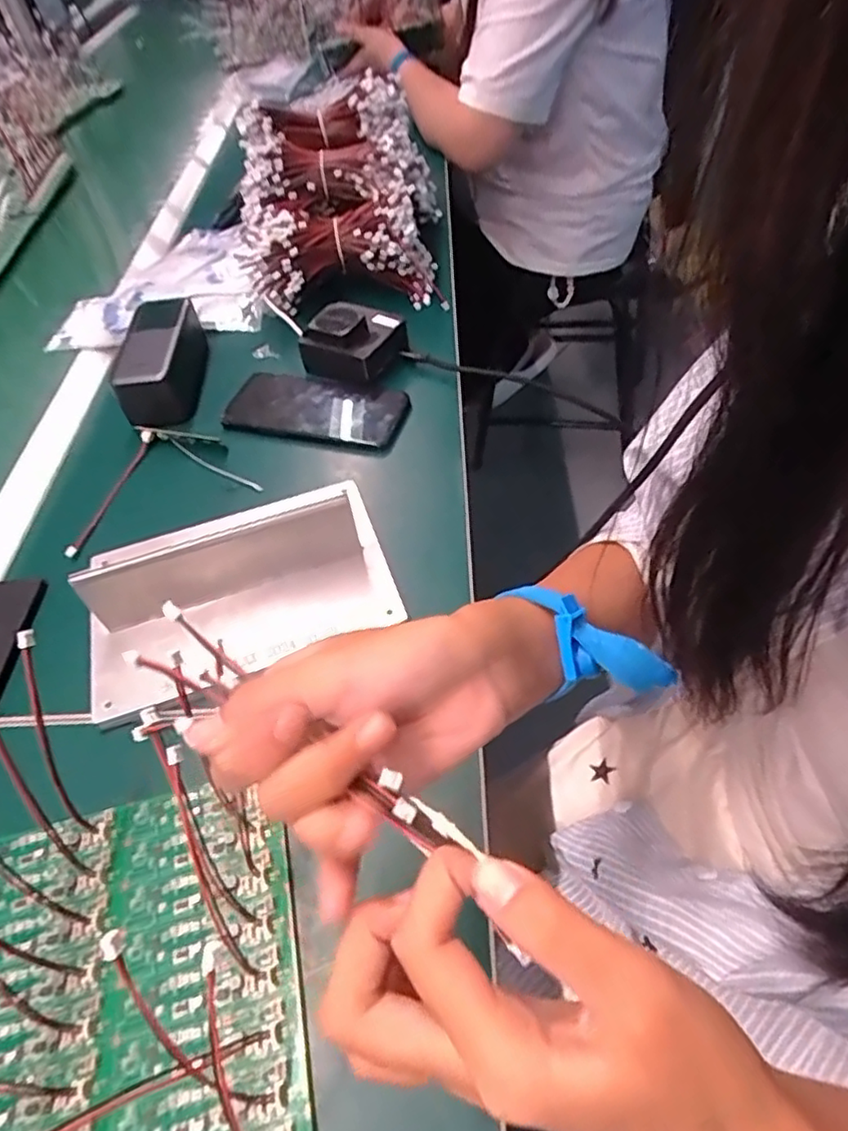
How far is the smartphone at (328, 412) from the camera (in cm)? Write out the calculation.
Edges: (232, 397), (403, 424)
Actual span across the view: about 15.0 cm
Apparent span = sqrt((403 - 232)^2 + (424 - 397)^2) = 173 px
Focal length: about 650 px
Distance from the camera = focal length * actual span / apparent span = 650 * 15.0 / 173 = 56.4 cm
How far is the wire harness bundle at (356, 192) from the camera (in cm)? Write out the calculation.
Edges: (243, 108), (448, 305)
Actual span across the view: about 29.0 cm
Apparent span = sqrt((448 - 243)^2 + (305 - 108)^2) = 284 px
Distance from the camera = focal length * actual span / apparent span = 650 * 29.0 / 284 = 66.4 cm
